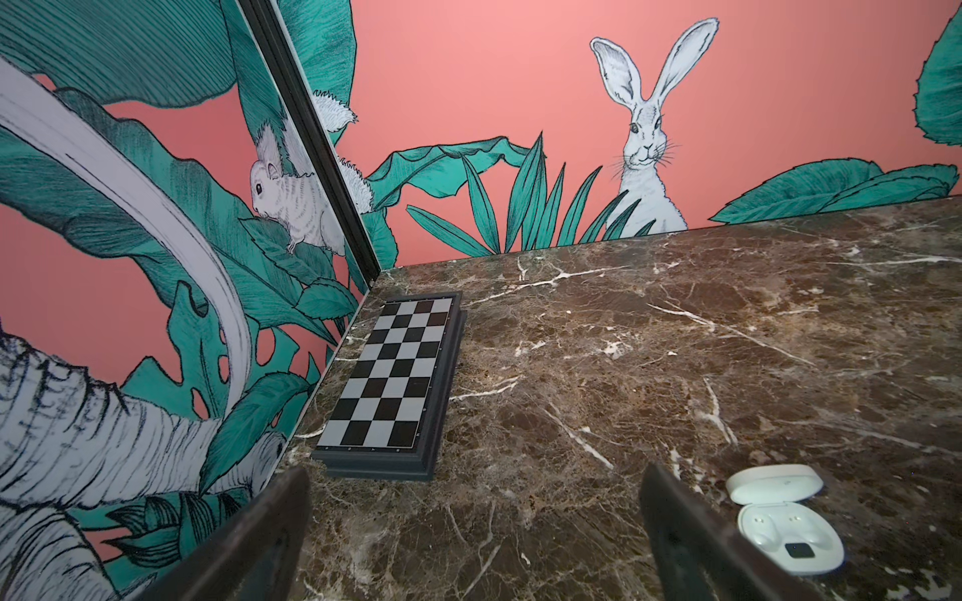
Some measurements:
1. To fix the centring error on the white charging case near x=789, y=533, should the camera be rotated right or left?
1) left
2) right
2)
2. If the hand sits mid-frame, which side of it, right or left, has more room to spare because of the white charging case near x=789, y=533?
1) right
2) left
2)
